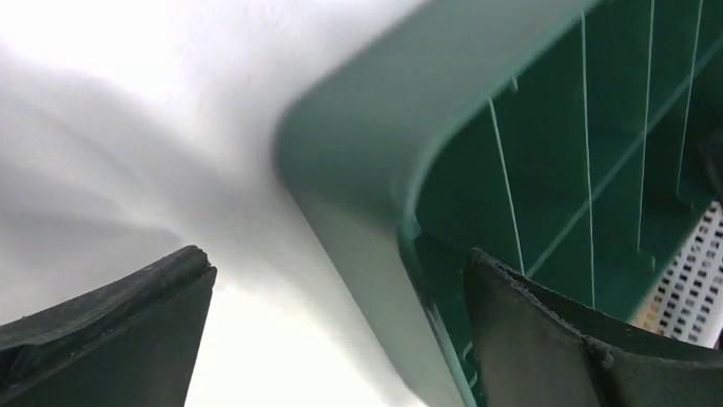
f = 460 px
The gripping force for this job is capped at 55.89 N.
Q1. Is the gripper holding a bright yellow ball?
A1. No, it isn't.

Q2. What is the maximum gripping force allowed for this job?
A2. 55.89 N

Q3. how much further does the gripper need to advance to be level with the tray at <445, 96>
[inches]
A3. 1.1 in

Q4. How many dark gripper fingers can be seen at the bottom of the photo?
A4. Two dark gripper fingers can be seen.

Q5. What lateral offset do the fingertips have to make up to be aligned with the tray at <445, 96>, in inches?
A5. right by 1.3 in

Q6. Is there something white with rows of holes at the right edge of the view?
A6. Yes, there is.

